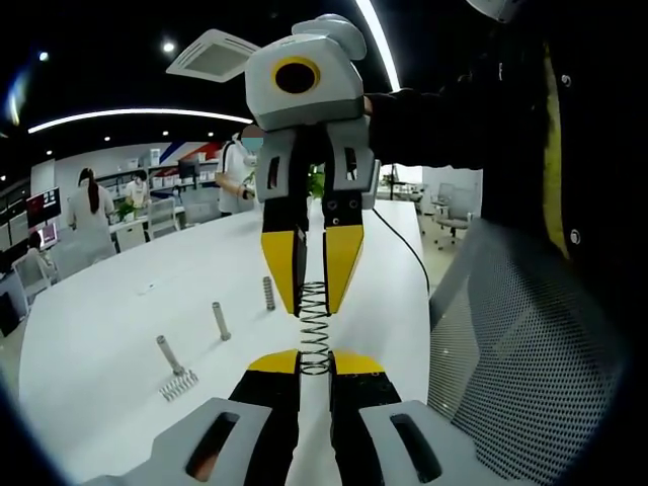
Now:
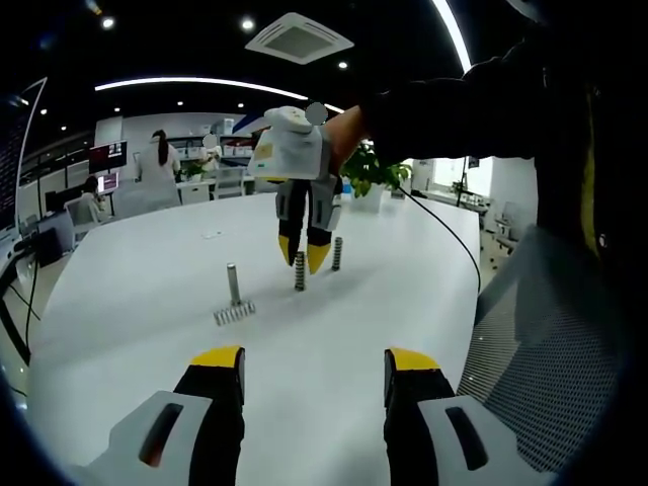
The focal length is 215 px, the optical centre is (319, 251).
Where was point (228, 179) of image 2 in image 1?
[160, 214]
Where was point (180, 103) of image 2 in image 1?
[107, 139]
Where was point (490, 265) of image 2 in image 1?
[435, 247]
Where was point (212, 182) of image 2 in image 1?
[145, 220]
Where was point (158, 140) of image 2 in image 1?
[87, 183]
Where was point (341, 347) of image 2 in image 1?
hidden
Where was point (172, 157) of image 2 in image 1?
[103, 199]
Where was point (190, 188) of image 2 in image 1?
[125, 230]
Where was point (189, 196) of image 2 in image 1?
[125, 239]
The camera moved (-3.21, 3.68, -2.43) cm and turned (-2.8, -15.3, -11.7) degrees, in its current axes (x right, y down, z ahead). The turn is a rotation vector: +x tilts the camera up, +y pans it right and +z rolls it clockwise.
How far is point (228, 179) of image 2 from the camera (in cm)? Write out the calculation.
In image 1: (160, 214)
Lens distortion: too large to triangulate
Estimated depth ~ 280.9 cm
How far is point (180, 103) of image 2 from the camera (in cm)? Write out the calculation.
In image 1: (107, 139)
Lens distortion: too large to triangulate
Estimated depth ~ 354.6 cm
